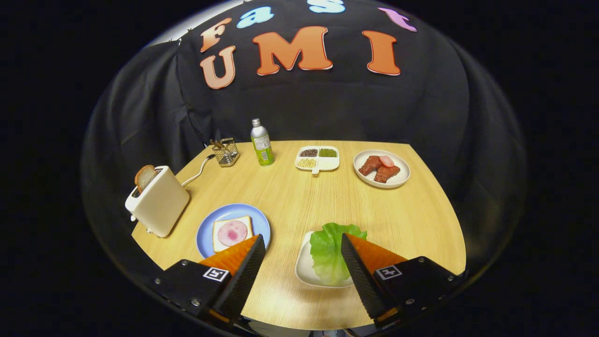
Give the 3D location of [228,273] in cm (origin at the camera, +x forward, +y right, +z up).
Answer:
(6.6, -4.6, -6.9)

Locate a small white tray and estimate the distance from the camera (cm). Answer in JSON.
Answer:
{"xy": [303, 268], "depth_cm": 25.0}

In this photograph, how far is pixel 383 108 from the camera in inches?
22.45

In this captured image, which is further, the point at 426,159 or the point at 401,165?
the point at 426,159

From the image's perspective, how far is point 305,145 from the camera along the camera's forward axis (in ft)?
2.242

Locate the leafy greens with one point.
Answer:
[330, 250]

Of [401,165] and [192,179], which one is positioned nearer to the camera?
[401,165]

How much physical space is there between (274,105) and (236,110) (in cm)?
27.2

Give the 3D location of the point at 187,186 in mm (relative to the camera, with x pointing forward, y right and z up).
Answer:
(517, -490, -60)

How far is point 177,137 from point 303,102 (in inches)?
37.67

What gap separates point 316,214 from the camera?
0.375m

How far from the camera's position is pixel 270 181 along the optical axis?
0.501 meters

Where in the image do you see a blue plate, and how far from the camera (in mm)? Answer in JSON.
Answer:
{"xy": [210, 227], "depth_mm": 337}

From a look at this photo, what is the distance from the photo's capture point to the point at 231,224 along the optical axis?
0.327 metres

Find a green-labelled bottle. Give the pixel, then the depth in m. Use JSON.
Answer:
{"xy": [261, 143], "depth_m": 0.512}

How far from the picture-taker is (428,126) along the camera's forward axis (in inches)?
21.45

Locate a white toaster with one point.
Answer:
[157, 200]

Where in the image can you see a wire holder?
[226, 151]

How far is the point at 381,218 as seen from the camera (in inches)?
13.18

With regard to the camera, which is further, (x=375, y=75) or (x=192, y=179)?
(x=192, y=179)

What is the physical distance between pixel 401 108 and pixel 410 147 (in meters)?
0.217

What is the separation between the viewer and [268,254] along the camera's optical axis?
0.291 metres

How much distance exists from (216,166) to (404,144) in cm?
89.1
